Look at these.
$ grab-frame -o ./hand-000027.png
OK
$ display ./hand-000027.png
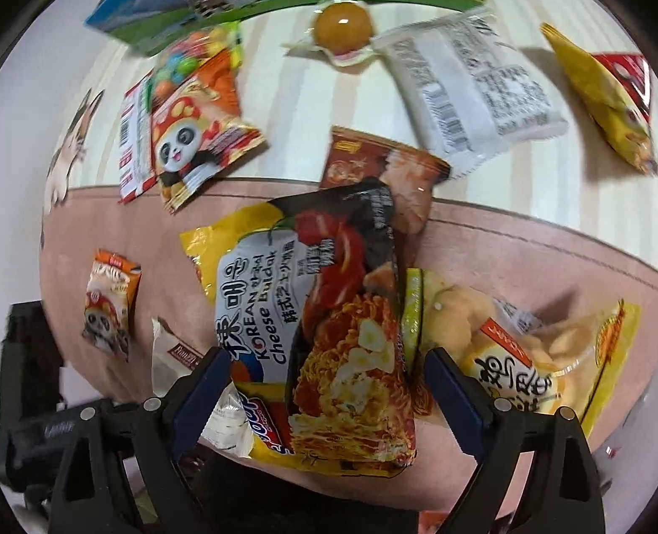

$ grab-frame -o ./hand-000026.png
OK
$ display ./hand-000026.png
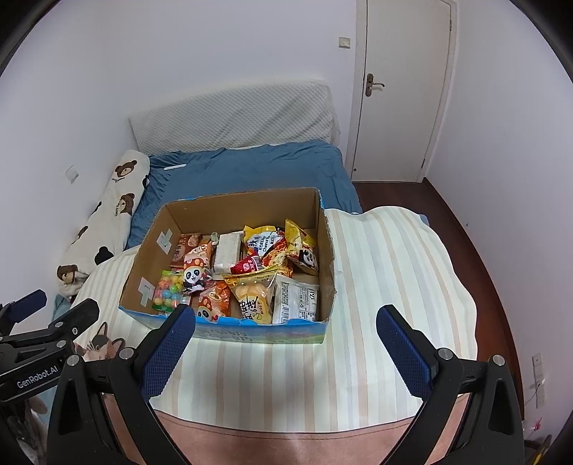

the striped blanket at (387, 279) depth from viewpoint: 0.38 m
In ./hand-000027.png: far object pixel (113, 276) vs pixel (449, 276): pixel (113, 276)
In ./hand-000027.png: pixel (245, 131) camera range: 0.13 m
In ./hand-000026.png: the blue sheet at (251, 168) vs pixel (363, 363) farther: the blue sheet at (251, 168)
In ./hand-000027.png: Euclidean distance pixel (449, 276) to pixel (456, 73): 0.10 m
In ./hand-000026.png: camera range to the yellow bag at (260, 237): 0.45 m
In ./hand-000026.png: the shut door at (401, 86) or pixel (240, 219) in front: pixel (240, 219)
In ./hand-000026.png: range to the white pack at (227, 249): 0.44 m
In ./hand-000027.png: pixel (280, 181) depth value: 0.13 m
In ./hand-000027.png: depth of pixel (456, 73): 0.09 m
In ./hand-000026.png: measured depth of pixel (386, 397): 0.25 m
